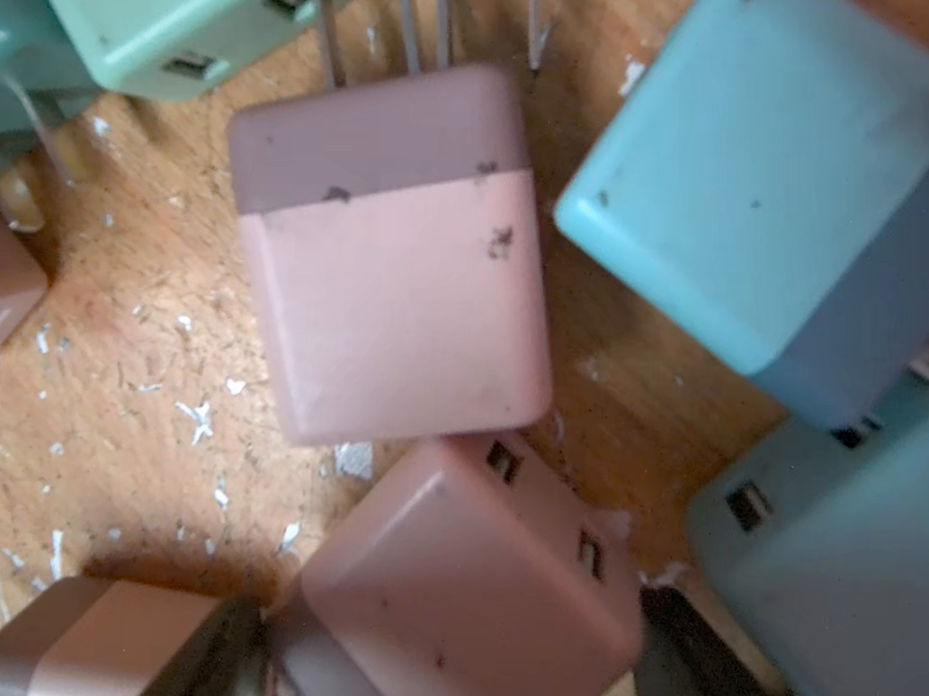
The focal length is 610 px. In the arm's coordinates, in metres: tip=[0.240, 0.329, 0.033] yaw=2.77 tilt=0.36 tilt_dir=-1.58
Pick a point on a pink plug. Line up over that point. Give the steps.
Pink plug: pixel (466, 621)
Spot straight below the gripper: (452, 624)
Error right in the picture: about 0.003 m
Error up in the picture: about 0.008 m
Picture right, in the arm's axes = (cos(yaw), sin(yaw)) = (cos(2.77), sin(2.77)) = (-0.932, 0.363)
Picture up, in the arm's axes = (-sin(yaw), cos(yaw)) = (-0.363, -0.932)
Move = error right * picture right + error up * picture up = 0.003 * (-0.932, 0.363) + 0.008 * (-0.363, -0.932) = (-0.006, -0.006) m
New position = tip + move = (0.240, 0.329) + (-0.006, -0.006) = (0.234, 0.323) m
Length of the move = sqrt((-0.006)^2 + (-0.006)^2) = 0.008 m
Lined up already (within 0.02 m)? 0.008 < 0.02, so yes
